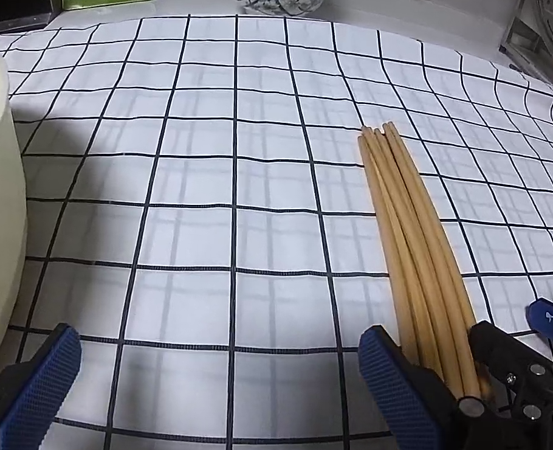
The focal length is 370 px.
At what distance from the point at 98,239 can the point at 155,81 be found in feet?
0.502

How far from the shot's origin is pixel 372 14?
0.452 m

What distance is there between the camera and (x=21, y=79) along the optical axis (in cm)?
25.4

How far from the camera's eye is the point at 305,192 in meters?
0.211

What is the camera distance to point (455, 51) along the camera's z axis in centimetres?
33.3

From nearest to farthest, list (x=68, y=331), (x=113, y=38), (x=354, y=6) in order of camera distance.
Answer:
(x=68, y=331) < (x=113, y=38) < (x=354, y=6)

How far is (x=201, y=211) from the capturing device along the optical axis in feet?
0.631

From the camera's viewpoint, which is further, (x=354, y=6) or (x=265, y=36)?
(x=354, y=6)

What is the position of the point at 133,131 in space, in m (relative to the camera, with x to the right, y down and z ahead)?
(-0.092, -0.062, 0.225)

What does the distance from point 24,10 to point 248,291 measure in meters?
0.458

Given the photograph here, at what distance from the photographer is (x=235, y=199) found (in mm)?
200

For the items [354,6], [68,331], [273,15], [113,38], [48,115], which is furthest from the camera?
[354,6]

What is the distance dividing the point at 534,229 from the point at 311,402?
0.208 m

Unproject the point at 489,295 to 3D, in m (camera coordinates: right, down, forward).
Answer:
(0.123, 0.039, 0.186)

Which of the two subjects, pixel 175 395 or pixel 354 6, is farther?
pixel 354 6

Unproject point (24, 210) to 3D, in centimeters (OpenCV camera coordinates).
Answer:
(-11.6, -0.7, 14.4)

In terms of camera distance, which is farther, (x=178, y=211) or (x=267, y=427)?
(x=178, y=211)

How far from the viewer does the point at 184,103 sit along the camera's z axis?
0.818ft

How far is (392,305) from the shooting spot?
17.4 cm

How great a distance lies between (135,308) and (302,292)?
7.6 centimetres

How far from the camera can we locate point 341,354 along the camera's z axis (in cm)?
15.4

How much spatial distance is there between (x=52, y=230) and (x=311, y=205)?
0.463ft

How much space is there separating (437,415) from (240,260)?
0.122 m
